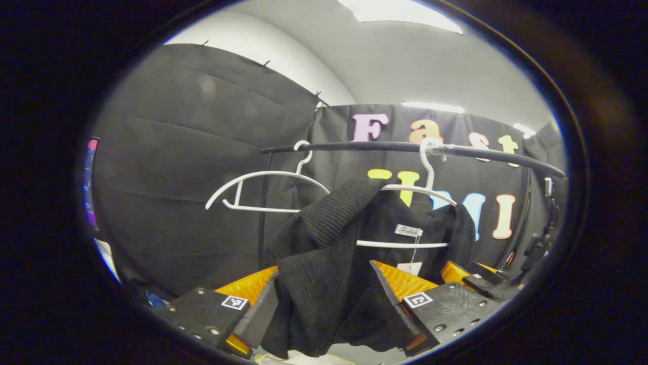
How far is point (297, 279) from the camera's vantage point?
0.353 ft

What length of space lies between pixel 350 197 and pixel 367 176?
93.9 centimetres

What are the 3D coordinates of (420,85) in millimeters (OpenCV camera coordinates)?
(1491, -1736, 1718)

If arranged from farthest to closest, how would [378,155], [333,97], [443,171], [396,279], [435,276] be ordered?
[333,97] > [378,155] > [443,171] > [435,276] > [396,279]

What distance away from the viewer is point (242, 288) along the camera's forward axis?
84mm

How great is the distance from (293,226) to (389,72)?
103.95 inches

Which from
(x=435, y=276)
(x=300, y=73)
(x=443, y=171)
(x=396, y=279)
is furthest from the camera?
(x=300, y=73)

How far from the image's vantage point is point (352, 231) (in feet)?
0.519

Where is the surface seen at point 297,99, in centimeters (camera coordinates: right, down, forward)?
(-21.4, -79.6, 114.4)

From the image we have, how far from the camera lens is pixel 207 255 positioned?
704mm

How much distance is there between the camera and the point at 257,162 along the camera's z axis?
37.13 inches

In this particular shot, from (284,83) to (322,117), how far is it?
47.4 centimetres

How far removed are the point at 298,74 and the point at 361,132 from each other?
3.841 feet

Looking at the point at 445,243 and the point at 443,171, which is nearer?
the point at 445,243

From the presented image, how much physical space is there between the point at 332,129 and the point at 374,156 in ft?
1.377

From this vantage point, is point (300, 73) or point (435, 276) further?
point (300, 73)

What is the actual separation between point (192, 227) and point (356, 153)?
1.185 metres

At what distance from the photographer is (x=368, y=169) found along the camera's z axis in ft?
3.493

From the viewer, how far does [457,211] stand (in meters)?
0.214

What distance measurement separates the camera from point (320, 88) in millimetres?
1739

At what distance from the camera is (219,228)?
0.777m

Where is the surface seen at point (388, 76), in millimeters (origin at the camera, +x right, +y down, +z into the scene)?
(976, -1863, 1781)
